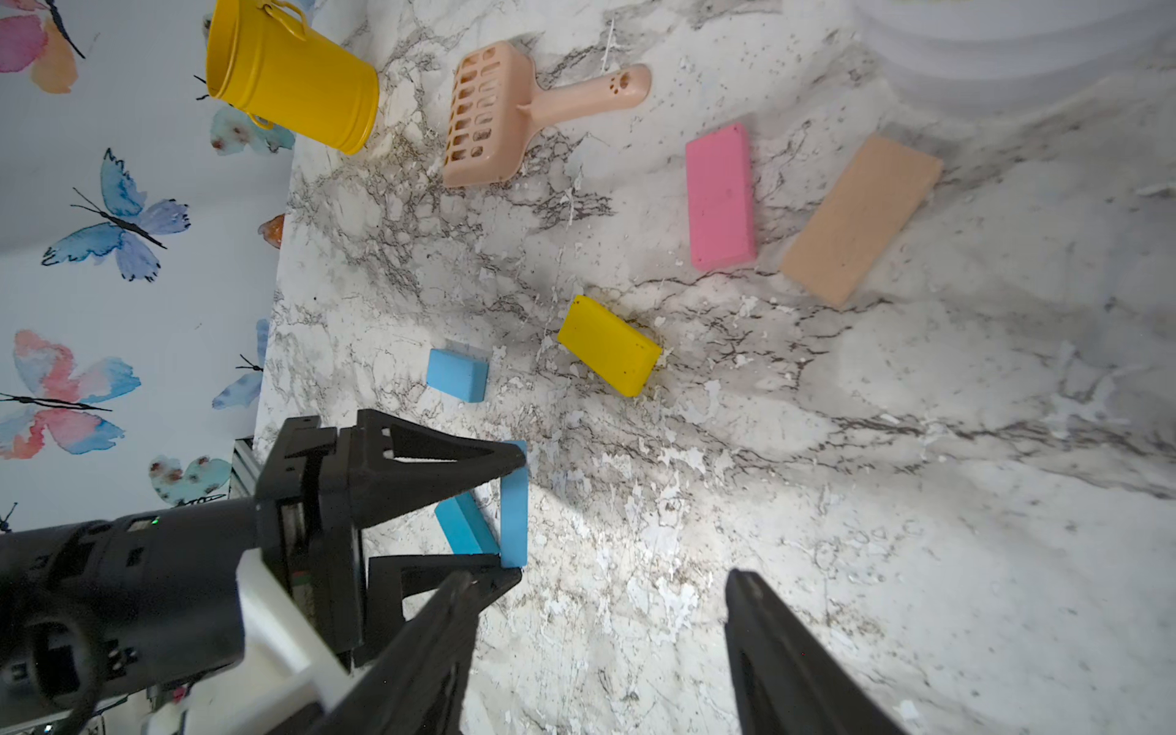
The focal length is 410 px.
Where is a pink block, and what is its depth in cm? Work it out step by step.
Location: (716, 154)
Edges: (716, 131), (724, 266)
Apparent span = √((724 - 716)² + (266 - 131)²) = 135 px
Physical span ≈ 6.3 cm
Depth = focal length × physical span / apparent span = 410 × 6.3 / 135 = 19.1 cm
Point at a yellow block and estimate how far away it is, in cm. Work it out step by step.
Location: (602, 340)
Edges: (566, 317), (649, 376)
Apparent span = √((649 - 566)² + (376 - 317)²) = 102 px
Physical span ≈ 6.1 cm
Depth = focal length × physical span / apparent span = 410 × 6.1 / 102 = 24.5 cm
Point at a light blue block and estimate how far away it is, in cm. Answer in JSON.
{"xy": [459, 373], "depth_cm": 31.4}
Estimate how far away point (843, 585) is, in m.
0.180
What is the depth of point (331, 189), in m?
0.489
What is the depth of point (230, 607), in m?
0.129
